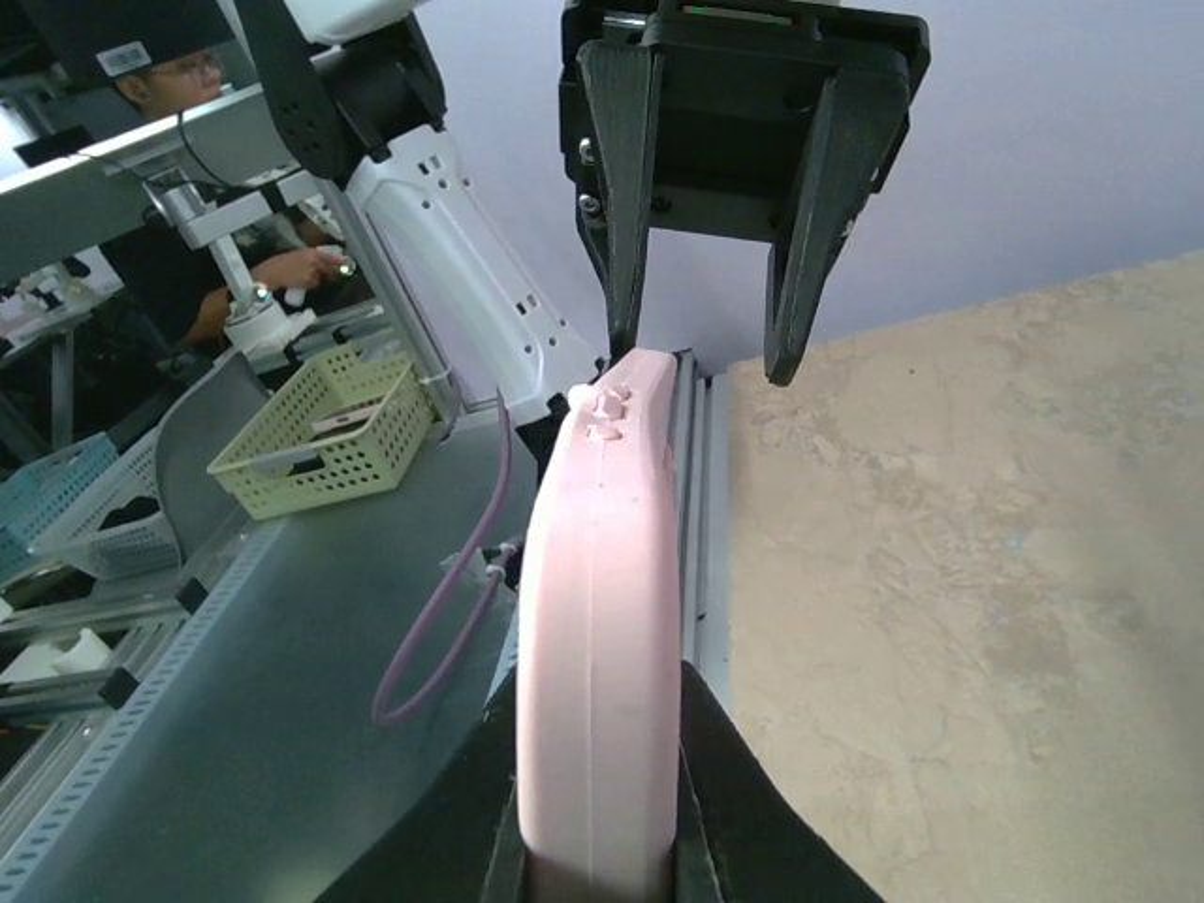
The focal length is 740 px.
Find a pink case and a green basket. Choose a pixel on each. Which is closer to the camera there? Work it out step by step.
Pink case: pixel (599, 601), depth ≈ 6.3 cm
Green basket: pixel (273, 469), depth ≈ 80.2 cm
Depths: 6.3 < 80.2
Answer: pink case
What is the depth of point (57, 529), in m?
1.095
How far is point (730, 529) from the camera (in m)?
0.566
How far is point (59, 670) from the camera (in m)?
0.726
